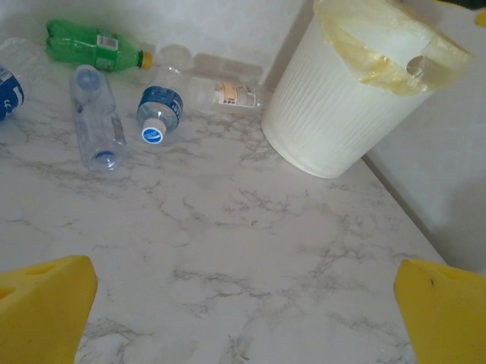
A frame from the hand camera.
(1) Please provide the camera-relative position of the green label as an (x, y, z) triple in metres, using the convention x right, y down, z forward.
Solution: (-0.219, -0.227, 0.479)
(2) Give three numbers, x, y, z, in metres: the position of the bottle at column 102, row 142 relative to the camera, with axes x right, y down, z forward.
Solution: (-0.166, -0.046, 0.350)
